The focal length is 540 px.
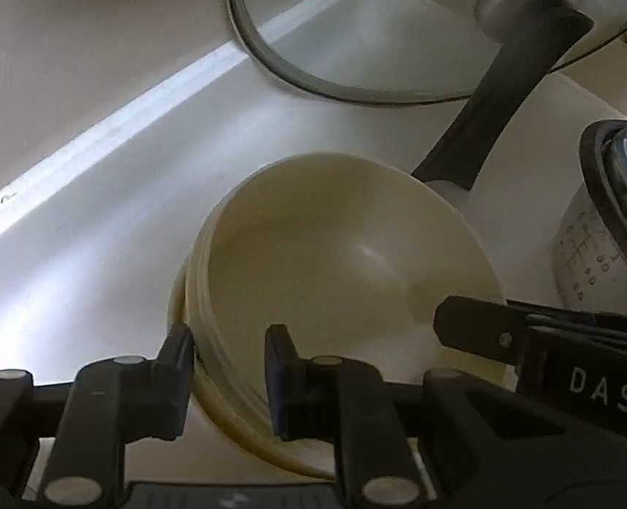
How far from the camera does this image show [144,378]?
0.100 metres

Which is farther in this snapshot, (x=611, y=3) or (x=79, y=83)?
(x=611, y=3)

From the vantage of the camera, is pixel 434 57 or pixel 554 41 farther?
pixel 434 57

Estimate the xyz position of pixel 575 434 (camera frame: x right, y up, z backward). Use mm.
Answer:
(41, -28, -74)

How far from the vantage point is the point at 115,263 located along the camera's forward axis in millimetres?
255

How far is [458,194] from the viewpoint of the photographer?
36.5 cm

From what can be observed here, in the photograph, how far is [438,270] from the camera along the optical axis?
0.208 m

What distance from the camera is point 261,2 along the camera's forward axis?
0.302 meters

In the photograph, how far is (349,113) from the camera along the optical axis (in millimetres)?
386

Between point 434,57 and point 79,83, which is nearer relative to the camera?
point 79,83

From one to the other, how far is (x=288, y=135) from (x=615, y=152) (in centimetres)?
21.3

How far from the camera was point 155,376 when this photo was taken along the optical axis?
10.2 centimetres

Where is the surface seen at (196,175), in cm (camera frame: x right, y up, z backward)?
(-6.7, 4.5, -30.4)

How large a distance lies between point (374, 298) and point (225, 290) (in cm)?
6.0

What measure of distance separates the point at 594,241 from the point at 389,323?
0.163 meters

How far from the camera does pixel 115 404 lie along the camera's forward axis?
8.2 centimetres

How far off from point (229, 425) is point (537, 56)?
24.3 centimetres
